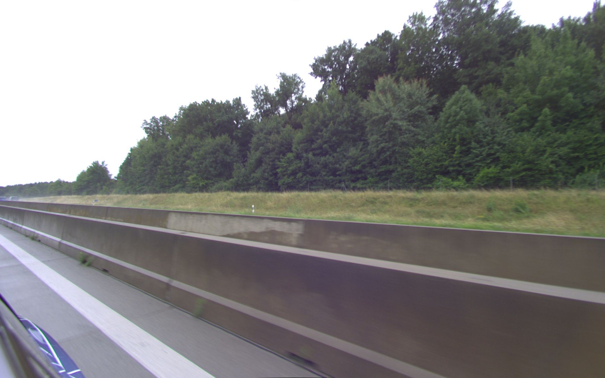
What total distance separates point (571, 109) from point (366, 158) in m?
20.9

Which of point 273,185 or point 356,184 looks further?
point 273,185

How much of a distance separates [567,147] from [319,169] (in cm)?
2671

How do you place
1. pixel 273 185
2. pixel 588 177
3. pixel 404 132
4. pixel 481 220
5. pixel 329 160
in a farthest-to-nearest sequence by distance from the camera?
pixel 273 185 → pixel 329 160 → pixel 404 132 → pixel 588 177 → pixel 481 220

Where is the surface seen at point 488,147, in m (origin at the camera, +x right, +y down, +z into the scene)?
(19.20, -3.97, 31.64)

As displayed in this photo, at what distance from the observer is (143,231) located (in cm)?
1160

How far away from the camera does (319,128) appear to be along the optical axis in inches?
1865

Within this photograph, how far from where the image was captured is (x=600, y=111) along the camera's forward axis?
29.1 m

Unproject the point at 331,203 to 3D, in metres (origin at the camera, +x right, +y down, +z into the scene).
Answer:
(3.52, 1.61, 33.25)

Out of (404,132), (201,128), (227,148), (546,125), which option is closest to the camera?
(546,125)

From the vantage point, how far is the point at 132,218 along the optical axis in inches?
497

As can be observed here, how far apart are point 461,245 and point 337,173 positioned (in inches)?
1597

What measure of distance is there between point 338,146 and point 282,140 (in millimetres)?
11069

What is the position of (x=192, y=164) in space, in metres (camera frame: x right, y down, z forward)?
(-23.01, -4.96, 68.57)

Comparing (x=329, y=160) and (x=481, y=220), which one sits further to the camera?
(x=329, y=160)

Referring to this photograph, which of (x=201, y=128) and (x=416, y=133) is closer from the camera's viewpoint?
(x=416, y=133)

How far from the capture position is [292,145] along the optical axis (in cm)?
5506

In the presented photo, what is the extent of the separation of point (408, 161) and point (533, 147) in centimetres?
1205

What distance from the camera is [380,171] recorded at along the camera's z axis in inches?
1592

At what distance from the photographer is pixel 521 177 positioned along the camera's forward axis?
97.1 ft

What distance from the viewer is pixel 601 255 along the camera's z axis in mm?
3655

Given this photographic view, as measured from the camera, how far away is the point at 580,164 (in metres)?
28.7

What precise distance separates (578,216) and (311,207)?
21.6m
